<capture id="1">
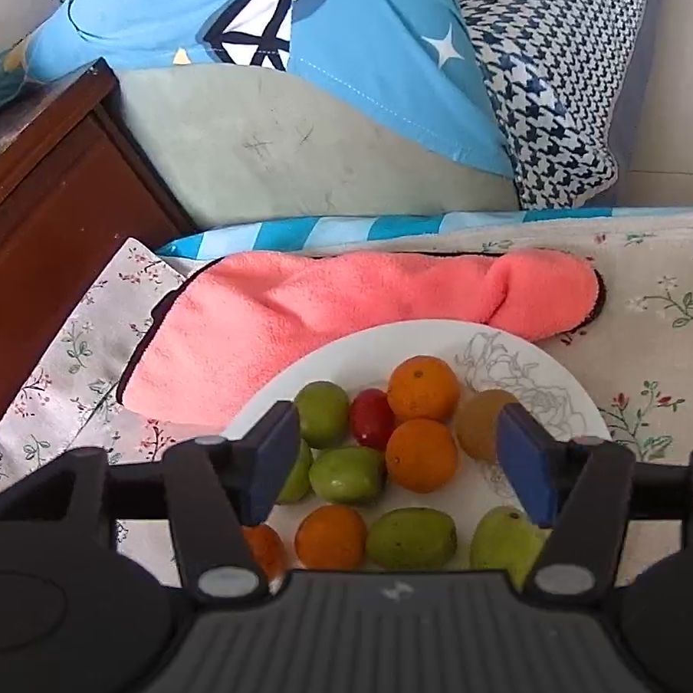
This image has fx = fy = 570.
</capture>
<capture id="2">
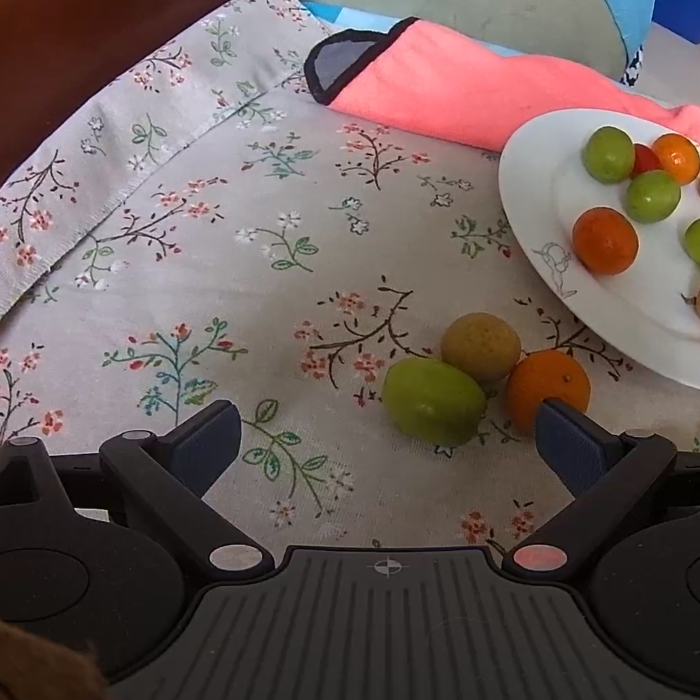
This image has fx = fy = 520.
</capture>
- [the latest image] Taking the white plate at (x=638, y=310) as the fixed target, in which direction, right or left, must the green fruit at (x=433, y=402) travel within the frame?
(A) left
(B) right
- (B)
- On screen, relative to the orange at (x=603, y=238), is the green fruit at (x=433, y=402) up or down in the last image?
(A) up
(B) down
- (B)
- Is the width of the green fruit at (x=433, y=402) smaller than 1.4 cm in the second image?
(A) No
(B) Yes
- (A)
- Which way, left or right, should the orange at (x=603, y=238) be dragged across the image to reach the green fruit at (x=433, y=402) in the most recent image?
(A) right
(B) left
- (B)
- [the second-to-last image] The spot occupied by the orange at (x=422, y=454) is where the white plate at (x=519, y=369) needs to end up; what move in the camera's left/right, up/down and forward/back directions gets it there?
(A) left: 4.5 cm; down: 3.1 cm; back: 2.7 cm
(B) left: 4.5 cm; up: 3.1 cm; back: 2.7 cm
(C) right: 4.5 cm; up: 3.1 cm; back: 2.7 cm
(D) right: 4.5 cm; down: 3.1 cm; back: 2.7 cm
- (A)
